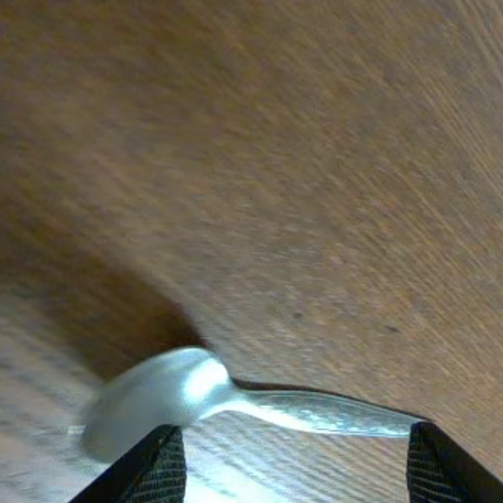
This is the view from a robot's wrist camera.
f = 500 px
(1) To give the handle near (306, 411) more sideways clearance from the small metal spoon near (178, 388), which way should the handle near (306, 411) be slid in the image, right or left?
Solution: Right
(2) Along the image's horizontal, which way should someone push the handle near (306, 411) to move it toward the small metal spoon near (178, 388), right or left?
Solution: Left
